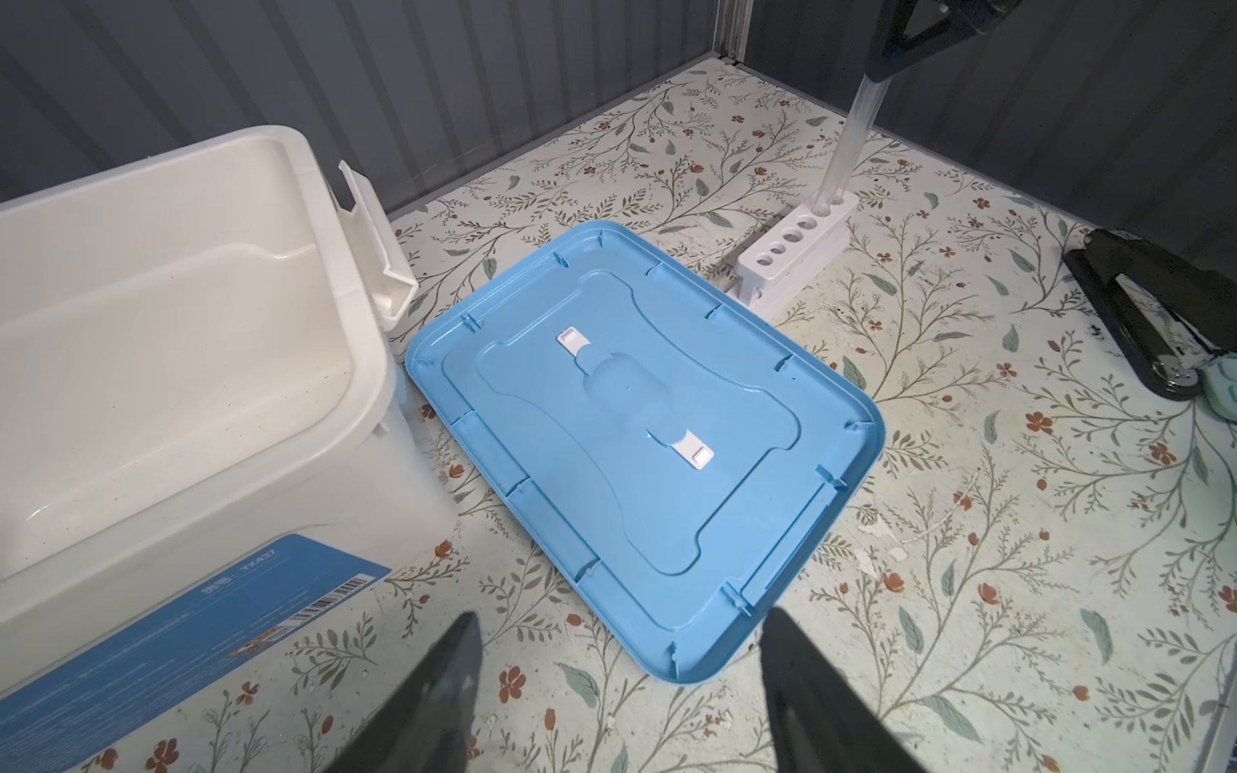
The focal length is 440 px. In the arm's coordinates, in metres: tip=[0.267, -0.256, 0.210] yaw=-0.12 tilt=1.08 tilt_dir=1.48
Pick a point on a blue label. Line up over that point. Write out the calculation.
Blue label: at (148, 667)
Spot straight below the gripper: (633, 684)
Offset right in the picture: about -0.224 m
Offset up in the picture: about 0.004 m
Picture right, in the arm's axes = (cos(yaw), sin(yaw)) = (cos(-0.12), sin(-0.12)) = (0.993, -0.120)
Picture up, in the arm's axes = (-sin(yaw), cos(yaw)) = (0.120, 0.993)
Move = offset right * picture right + offset up * picture up = -0.224 * (0.993, -0.120) + 0.004 * (0.120, 0.993) = (-0.222, 0.031) m
Goal = tip + move = (0.267, -0.256) + (-0.222, 0.031) = (0.045, -0.225) m
Length of the move = sqrt((-0.222)^2 + 0.031^2) = 0.224 m
Lined up to begin with (within 0.02 m)? 0.224 >= 0.02, so no
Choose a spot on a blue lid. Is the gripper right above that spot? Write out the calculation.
Blue lid: at (676, 449)
Spot straight below the gripper: (633, 684)
Offset right in the picture: about 0.036 m
Offset up in the picture: about 0.138 m
Picture right, in the arm's axes = (cos(yaw), sin(yaw)) = (cos(-0.12), sin(-0.12)) = (0.993, -0.120)
Picture up, in the arm's axes = (-sin(yaw), cos(yaw)) = (0.120, 0.993)
Move = offset right * picture right + offset up * picture up = 0.036 * (0.993, -0.120) + 0.138 * (0.120, 0.993) = (0.052, 0.133) m
Goal = tip + move = (0.267, -0.256) + (0.052, 0.133) = (0.319, -0.123) m
Length of the move = sqrt(0.052^2 + 0.133^2) = 0.143 m
Lined up (within 0.02 m)? 0.143 >= 0.02, so no
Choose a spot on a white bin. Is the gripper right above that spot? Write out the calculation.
White bin: at (203, 428)
Spot straight below the gripper: (633, 684)
Offset right in the picture: about -0.339 m
Offset up in the picture: about 0.163 m
Picture right, in the arm's axes = (cos(yaw), sin(yaw)) = (cos(-0.12), sin(-0.12)) = (0.993, -0.120)
Picture up, in the arm's axes = (-sin(yaw), cos(yaw)) = (0.120, 0.993)
Move = offset right * picture right + offset up * picture up = -0.339 * (0.993, -0.120) + 0.163 * (0.120, 0.993) = (-0.317, 0.203) m
Goal = tip + move = (0.267, -0.256) + (-0.317, 0.203) = (-0.050, -0.053) m
Length of the move = sqrt((-0.317)^2 + 0.203^2) = 0.376 m
Lined up (within 0.02 m)? 0.376 >= 0.02, so no
